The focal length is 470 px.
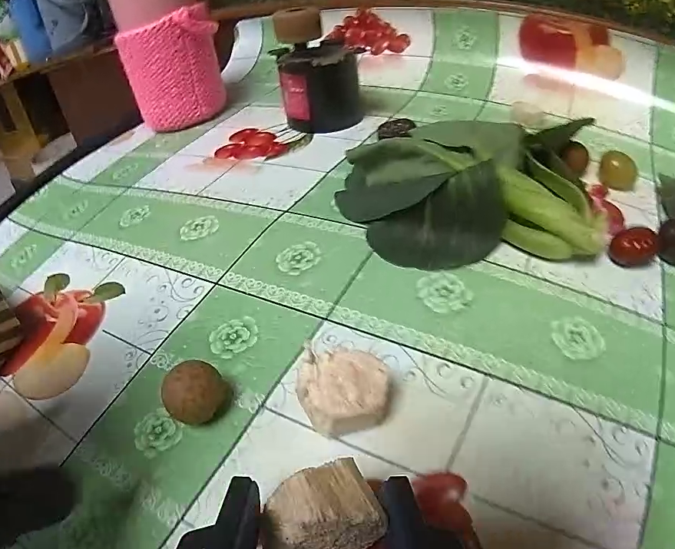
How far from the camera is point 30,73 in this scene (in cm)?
133.3

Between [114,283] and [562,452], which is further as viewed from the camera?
[114,283]

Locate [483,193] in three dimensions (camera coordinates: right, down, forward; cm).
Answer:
(6.1, -3.6, 19.3)

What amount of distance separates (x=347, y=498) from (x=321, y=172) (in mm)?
218

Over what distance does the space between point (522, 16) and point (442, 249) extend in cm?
27.2

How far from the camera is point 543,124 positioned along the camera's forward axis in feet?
1.04

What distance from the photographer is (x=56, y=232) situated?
28.2cm

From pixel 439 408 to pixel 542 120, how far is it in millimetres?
258

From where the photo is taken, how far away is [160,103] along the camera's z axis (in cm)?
36.0

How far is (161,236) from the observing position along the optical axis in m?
0.25

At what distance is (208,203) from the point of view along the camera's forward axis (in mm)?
270

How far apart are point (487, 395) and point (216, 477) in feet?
0.31

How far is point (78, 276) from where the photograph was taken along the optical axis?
0.24m

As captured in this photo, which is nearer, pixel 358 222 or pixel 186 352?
pixel 186 352

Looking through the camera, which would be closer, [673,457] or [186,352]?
[673,457]

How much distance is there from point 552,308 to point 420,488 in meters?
0.10

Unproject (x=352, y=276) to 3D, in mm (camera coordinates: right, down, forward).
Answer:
(7, 1, 206)

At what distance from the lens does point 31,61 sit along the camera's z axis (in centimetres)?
134.9

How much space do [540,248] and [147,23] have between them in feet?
1.06

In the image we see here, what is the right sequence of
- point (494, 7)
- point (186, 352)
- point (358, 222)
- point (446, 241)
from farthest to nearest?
point (494, 7) → point (358, 222) → point (446, 241) → point (186, 352)

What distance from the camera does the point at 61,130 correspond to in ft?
5.79

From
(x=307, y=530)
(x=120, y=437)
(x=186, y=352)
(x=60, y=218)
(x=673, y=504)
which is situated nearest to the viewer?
(x=307, y=530)

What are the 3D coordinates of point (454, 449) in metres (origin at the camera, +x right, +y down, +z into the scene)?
(0.038, 0.054, 0.139)
